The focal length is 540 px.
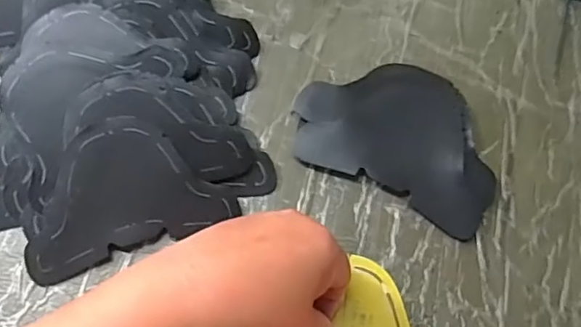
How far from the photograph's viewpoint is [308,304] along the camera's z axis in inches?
11.06

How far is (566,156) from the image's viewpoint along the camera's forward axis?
1.280 ft

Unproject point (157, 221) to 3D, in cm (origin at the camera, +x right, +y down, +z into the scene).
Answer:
(-8.6, 3.7, 35.0)

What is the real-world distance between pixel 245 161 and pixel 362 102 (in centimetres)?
9.6

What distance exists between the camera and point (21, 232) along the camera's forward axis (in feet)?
1.144

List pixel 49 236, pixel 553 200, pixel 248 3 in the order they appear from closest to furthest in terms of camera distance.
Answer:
pixel 49 236
pixel 553 200
pixel 248 3

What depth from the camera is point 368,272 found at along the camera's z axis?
1.151 feet

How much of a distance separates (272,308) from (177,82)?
0.177 meters

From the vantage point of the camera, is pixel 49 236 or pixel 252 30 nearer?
pixel 49 236

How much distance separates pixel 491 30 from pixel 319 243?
0.253 m

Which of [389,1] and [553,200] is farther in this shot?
[389,1]

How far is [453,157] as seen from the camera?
0.372 metres

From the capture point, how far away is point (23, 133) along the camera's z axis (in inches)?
13.76

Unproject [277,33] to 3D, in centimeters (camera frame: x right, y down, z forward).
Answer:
(-1.0, -10.2, 42.3)

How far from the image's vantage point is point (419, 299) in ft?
1.144

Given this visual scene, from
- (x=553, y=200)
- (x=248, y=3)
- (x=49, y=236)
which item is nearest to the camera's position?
(x=49, y=236)

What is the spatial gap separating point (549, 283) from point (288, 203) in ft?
0.592

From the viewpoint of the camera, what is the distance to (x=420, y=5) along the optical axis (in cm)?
43.5

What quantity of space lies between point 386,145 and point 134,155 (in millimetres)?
171

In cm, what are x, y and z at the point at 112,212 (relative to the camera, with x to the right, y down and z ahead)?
(-11.5, 3.2, 34.7)

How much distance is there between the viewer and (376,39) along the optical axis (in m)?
0.422

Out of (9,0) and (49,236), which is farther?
(9,0)

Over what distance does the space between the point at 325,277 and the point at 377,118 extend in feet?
0.457
